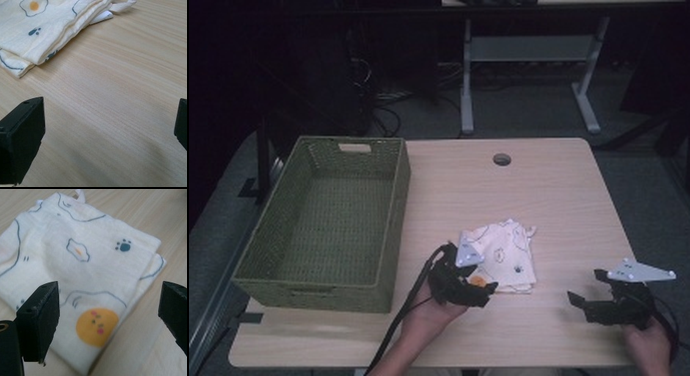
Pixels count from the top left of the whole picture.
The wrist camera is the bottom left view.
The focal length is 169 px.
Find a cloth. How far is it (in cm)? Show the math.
Pixel: (78, 271)
Edge pixels: (9, 226), (128, 313)
Size in pixels = √((128 − 9)² + (313 − 226)²) = 147 px
Physical size ≈ 14.6 cm
Distance from the camera = focal length × physical size ÷ size in pixels = 169 × 14.6 ÷ 147 = 16.8 cm
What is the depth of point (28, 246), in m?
0.167
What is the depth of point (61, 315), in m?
0.142
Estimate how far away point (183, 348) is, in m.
0.080
